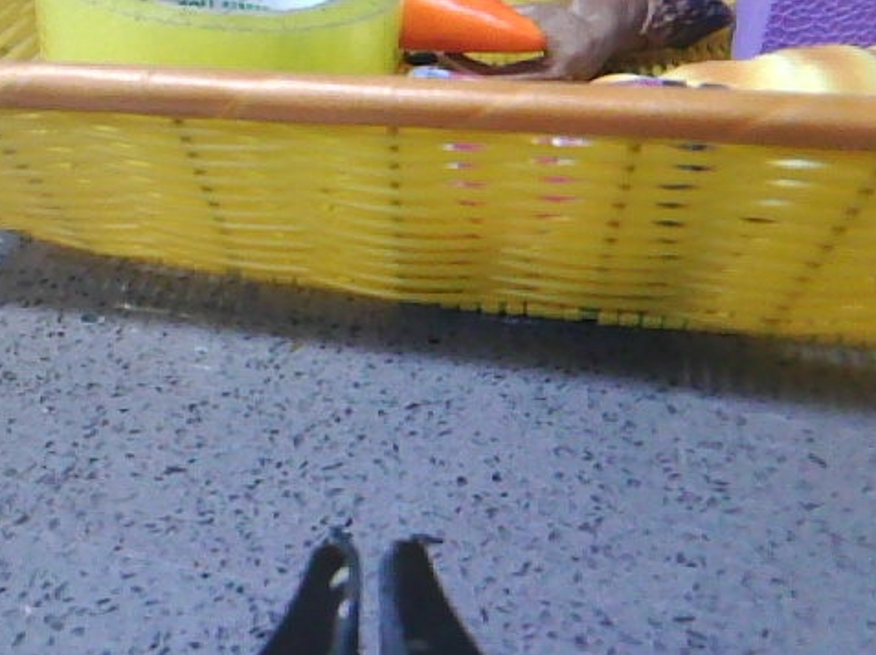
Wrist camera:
[request] Point to the yellow basket, then give the depth in cm.
[reply] (373, 200), 19.3 cm
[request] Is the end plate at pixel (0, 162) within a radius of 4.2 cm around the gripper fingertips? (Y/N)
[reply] The camera can't see the end plate from here.
